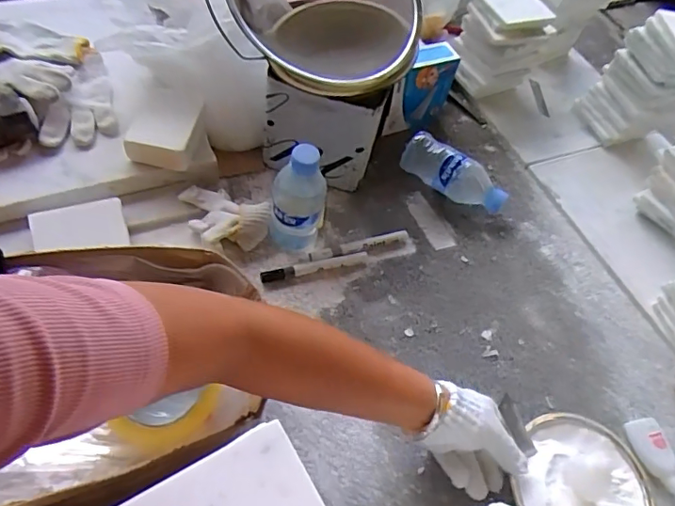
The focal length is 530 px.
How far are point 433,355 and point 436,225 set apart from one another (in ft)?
0.70

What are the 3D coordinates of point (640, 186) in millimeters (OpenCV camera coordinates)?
(481, -105, 842)

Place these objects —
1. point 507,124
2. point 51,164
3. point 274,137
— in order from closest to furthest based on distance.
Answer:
point 51,164, point 274,137, point 507,124

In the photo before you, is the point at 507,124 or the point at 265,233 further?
the point at 507,124

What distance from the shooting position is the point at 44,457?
0.48 m

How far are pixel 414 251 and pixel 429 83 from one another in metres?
0.27

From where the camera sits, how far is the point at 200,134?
70.0 centimetres

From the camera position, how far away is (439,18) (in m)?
0.92

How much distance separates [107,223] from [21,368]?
44.2cm

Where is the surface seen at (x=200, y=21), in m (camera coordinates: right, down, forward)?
(-0.197, -0.335, 0.765)

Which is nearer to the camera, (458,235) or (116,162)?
(116,162)

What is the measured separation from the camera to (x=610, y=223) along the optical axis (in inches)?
32.39

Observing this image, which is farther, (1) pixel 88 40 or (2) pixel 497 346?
(1) pixel 88 40

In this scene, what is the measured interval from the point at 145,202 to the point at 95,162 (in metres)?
0.08

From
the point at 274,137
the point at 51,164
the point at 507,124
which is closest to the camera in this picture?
the point at 51,164

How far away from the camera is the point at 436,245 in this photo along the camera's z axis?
0.76 metres

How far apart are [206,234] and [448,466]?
0.39m

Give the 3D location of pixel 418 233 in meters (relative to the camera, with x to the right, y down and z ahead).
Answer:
(0.117, -0.028, 0.768)

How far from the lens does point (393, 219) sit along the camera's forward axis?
78.0 cm

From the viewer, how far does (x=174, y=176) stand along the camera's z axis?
2.272 ft

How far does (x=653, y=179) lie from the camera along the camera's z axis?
2.689 ft

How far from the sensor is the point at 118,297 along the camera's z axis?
1.049 ft

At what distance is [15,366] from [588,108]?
94.9 cm
